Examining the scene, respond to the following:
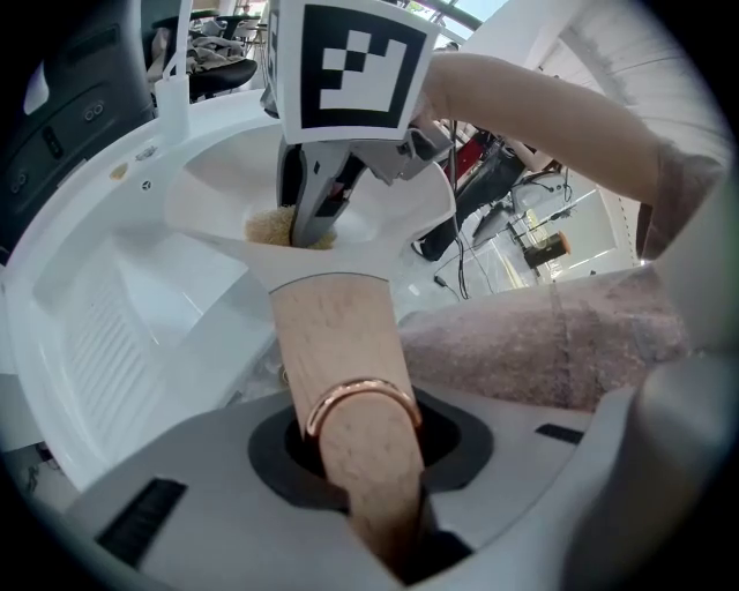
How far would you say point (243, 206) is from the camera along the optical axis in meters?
0.18

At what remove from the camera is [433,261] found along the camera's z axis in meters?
1.62

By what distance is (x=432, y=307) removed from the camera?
143.2cm

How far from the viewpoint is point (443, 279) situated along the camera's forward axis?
161.2cm

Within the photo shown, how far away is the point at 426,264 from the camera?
1.56 metres

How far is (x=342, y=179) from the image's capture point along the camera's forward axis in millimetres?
119

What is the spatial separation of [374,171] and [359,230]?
0.15 m

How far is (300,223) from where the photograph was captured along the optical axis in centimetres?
13.8

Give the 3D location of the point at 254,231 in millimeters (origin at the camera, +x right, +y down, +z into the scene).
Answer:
(-104, -57, 136)

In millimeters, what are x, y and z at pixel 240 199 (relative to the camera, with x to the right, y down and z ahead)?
(-170, -126, 182)

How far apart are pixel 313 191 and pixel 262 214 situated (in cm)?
7.0

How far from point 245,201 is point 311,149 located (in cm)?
15.5

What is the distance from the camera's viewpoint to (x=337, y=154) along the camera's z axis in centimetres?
8.1

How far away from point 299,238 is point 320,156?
77 millimetres

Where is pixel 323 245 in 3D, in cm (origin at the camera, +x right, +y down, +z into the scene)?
(-5.2, -5.5, 18.9)

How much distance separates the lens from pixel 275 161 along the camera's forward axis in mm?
223
